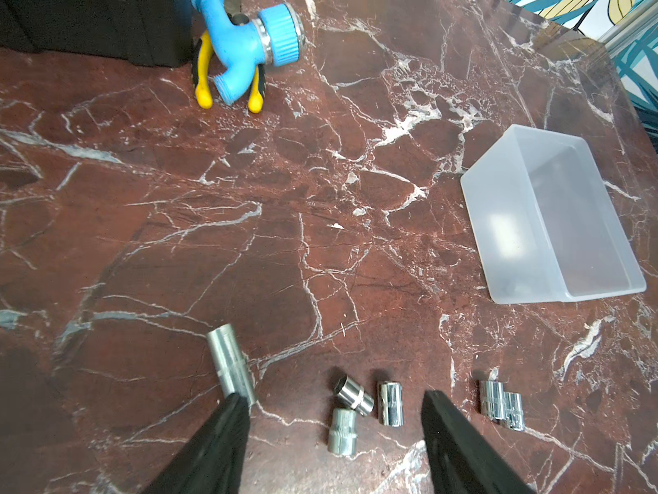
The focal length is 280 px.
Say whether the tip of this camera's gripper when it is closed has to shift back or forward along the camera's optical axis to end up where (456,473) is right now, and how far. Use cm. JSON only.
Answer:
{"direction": "back", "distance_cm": 2.3}

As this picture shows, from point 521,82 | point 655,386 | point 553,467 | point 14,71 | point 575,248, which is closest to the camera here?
point 14,71

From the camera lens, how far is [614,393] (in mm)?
283

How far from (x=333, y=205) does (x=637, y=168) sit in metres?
0.557

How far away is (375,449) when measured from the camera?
19.4 centimetres

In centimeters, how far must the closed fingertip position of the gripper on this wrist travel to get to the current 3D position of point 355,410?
10.7

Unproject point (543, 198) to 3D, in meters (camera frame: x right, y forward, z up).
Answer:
(0.244, 0.308, 0.052)

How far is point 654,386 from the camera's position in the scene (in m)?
0.306

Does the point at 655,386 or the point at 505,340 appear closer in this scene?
the point at 505,340

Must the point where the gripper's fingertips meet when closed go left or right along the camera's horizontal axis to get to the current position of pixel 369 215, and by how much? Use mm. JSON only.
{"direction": "right", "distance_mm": 35}

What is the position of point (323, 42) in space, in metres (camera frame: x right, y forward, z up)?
(-0.006, 0.296, 0.205)

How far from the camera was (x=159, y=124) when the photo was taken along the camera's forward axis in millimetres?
213

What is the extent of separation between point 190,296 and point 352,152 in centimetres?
18.1

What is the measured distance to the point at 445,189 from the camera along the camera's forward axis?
290 millimetres

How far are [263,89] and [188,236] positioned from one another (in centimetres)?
13.2

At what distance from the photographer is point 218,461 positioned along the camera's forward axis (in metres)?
0.073

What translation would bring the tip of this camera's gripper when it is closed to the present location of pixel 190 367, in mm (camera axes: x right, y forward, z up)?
(-88, 78, -20)

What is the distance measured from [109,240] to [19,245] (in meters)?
0.043

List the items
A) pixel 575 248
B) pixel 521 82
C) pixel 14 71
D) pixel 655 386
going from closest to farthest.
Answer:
pixel 14 71 → pixel 575 248 → pixel 655 386 → pixel 521 82

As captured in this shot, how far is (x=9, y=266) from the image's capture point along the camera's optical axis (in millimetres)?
161

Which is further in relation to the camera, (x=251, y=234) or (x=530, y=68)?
(x=530, y=68)

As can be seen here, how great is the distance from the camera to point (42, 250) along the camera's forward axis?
0.168 meters

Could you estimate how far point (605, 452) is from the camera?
0.257 metres

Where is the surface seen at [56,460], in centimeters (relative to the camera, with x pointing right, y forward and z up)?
(-13.9, 14.5, -10.2)

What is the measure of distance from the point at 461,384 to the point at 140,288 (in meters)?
0.251

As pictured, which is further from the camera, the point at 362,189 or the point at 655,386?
the point at 655,386

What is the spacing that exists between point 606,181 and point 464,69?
0.891 ft
